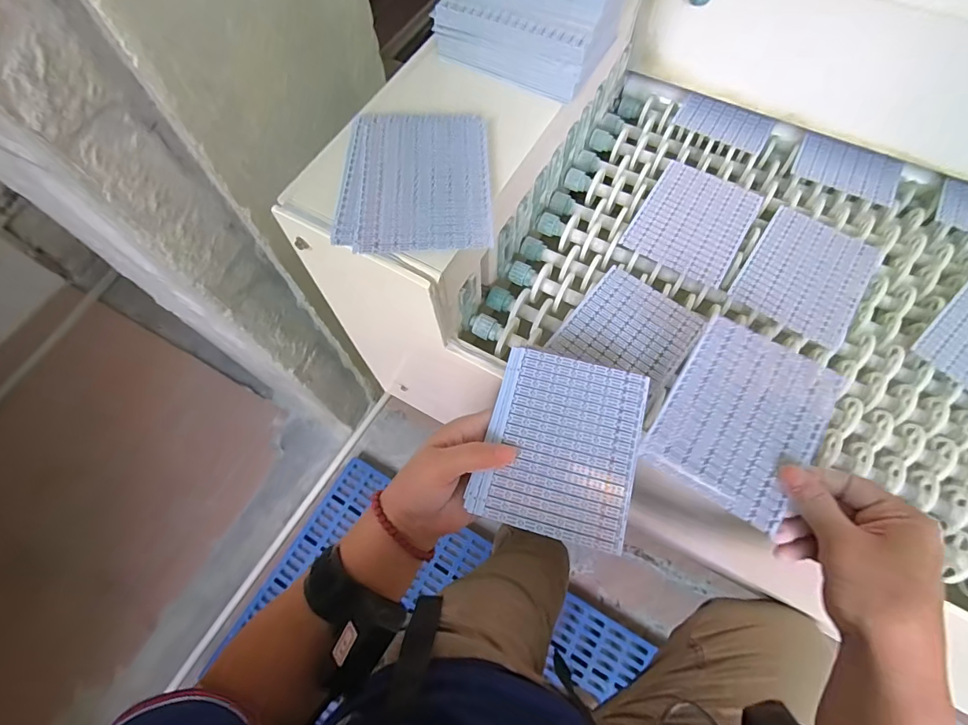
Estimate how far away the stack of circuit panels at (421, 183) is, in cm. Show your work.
Edges: (337, 199), (491, 199)
True span ~ 12.0 cm
Span in the image = 491 - 337 = 154 px
Focal length ~ 450 px
Depth = focal length * true span / span in the image = 450 * 12.0 / 154 = 35.1 cm
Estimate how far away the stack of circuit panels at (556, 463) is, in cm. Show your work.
Edges: (580, 360), (539, 534)
True span ~ 13.3 cm
Span in the image = sqrt((580 - 539)**2 + (534 - 360)**2) = 179 px
Depth = focal length * true span / span in the image = 450 * 13.3 / 179 = 33.4 cm
